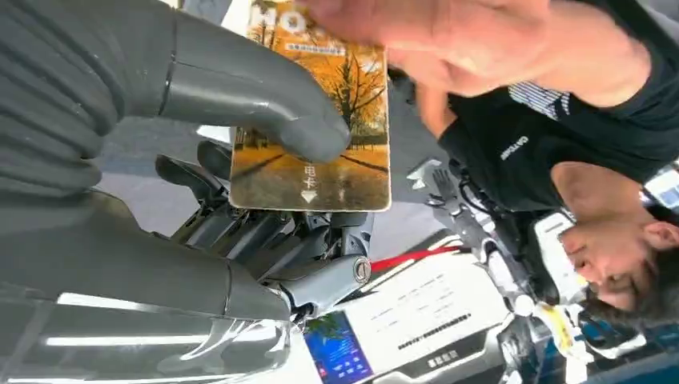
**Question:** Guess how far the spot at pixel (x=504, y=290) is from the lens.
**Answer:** Maybe 162 cm.

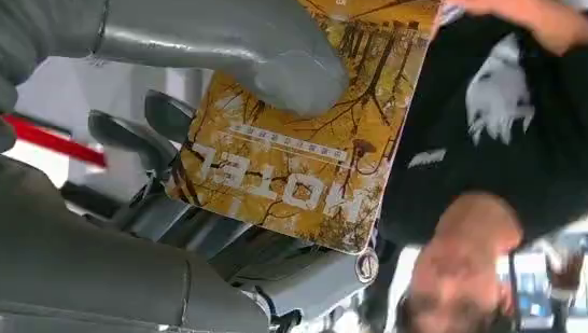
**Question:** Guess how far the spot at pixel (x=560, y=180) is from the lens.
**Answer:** Maybe 81 cm.

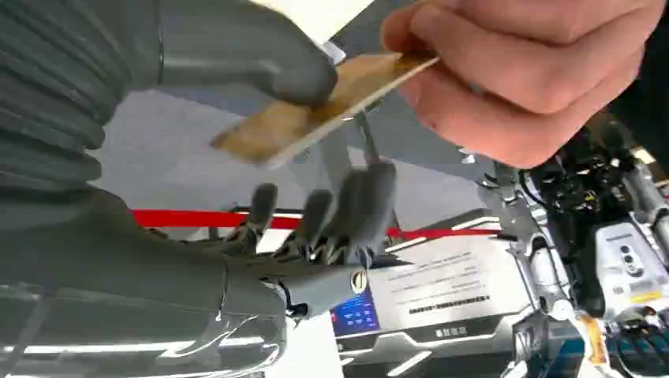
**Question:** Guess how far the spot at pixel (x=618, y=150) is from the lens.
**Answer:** Maybe 175 cm.

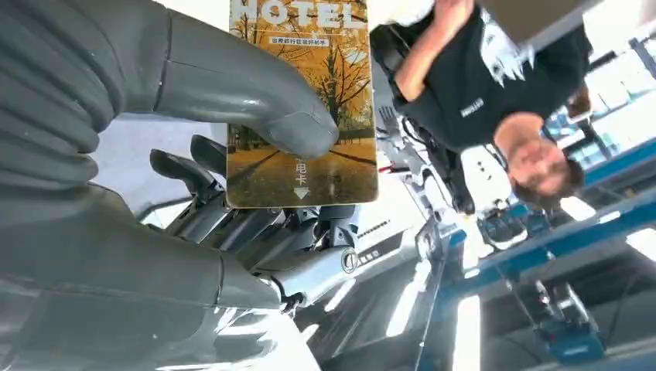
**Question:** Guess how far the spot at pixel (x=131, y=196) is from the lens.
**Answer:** Maybe 280 cm.

